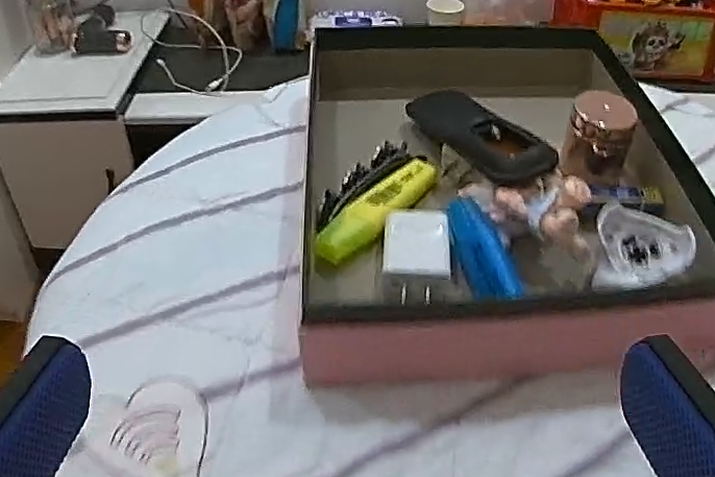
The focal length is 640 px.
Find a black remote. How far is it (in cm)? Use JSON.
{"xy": [481, 143], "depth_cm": 38.3}
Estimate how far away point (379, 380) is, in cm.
29.7
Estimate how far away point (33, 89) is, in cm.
111.4
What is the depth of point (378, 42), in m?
0.503
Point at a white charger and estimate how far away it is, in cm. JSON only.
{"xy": [418, 247], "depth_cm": 35.2}
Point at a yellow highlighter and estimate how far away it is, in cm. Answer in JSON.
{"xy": [373, 208], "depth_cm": 38.6}
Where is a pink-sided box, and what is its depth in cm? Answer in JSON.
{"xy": [522, 343], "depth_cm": 28.7}
